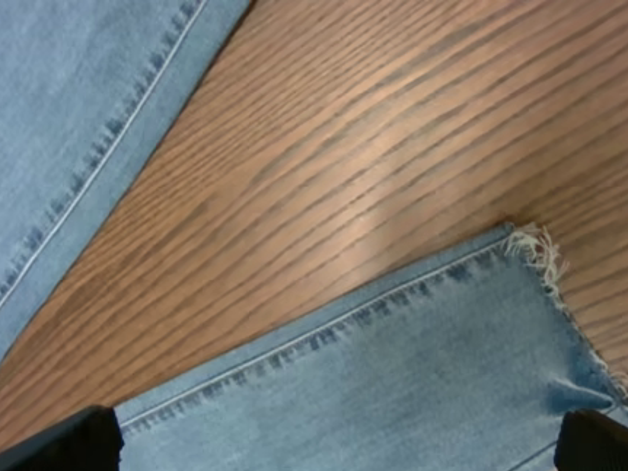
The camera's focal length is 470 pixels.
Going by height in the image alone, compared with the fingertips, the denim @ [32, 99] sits higher.
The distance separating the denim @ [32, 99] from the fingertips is 298 mm.
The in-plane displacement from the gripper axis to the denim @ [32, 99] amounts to 188 mm to the left and 42 mm up.
